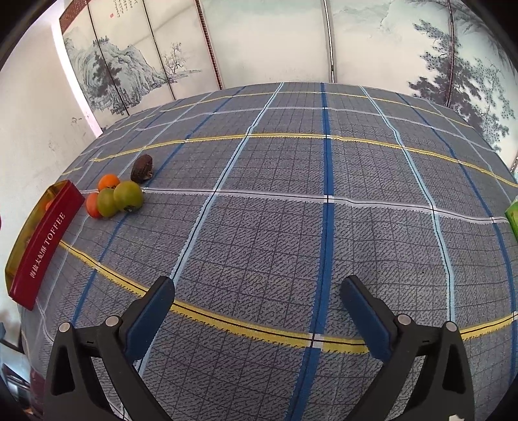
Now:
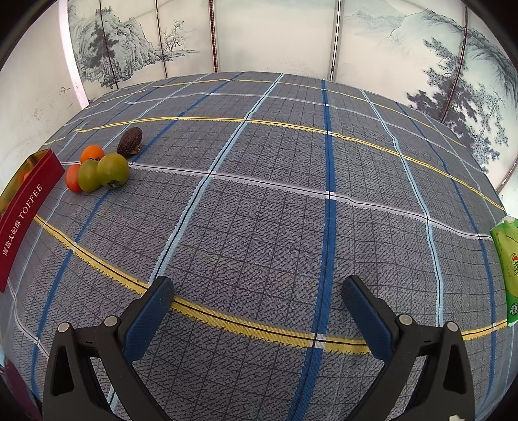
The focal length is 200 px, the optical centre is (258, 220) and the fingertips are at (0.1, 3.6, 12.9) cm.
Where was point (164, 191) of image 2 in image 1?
[175, 212]
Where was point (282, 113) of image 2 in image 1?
[282, 123]
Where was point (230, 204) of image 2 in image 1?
[233, 218]
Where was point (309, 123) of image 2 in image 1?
[308, 130]
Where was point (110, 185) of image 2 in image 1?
[127, 210]
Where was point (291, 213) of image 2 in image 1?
[289, 221]
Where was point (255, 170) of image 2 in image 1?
[256, 184]
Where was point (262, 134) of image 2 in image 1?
[263, 148]
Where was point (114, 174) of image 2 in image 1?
[129, 199]
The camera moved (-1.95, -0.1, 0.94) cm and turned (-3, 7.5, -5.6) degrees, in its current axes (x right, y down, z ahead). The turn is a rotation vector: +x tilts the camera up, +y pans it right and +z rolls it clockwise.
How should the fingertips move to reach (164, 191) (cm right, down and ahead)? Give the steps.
Match in image 1: (175, 212)
Lens distortion: too large to triangulate
Depth ≈ 15.9 cm
Right of the camera ≈ -8.1 cm
Down from the camera ≈ -2.5 cm
Offset = (right, down, depth) − fingertips = (-8.1, -2.5, 15.9) − (0.1, 3.6, 12.9) = (-8.2, -6.1, 3.0) cm
Between the fingers? no
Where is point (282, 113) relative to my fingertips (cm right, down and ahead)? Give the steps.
Match in image 1: (282, 123)
Lens distortion: significant, but it mostly cancels in the depth
With the camera's turn undone = (282, 123) rotated by (3, -7.5, 5.6) degrees = (266, 112)
Shift in x = 266 − 282 = -16 px
Pixels from centre = 266 − 258 = 8 px
Depth = (focal length × move right − pixels from centre × move ahead) ÷ shift = (200 × (-1.95) − 8 × 0.94) ÷ (-16) = (-390 − 7.52) ÷ (-16) = -397.52 ÷ (-16) = 24.8 cm
Right of the camera ≈ 3.4 cm
Down from the camera ≈ -14.8 cm
Offset = (right, down, depth) − fingertips = (3.4, -14.8, 24.8) − (0.1, 3.6, 12.9) = (3.3, -18.4, 11.9) cm
Between the fingers? no
